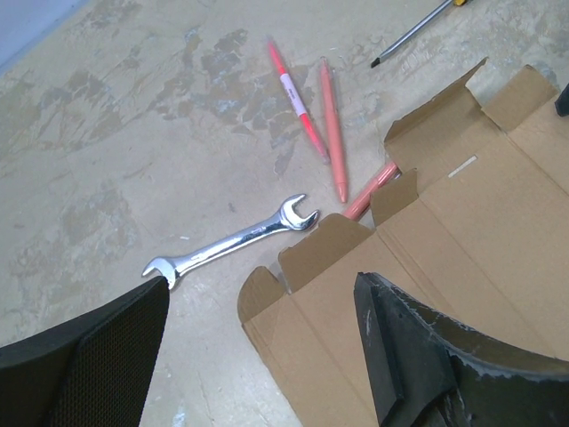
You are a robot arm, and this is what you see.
Question: Suppose the frame were flipped horizontally; would the screwdriver at (398, 44) then be leftward of the wrench at (172, 266)?
Answer: yes

Question: Cropping away the half of the image without the screwdriver at (398, 44), which half would be kept, left or right?
Answer: right

Question: Is more or less of the wrench at (172, 266) found on the photo's right half than on its left half?
Answer: less

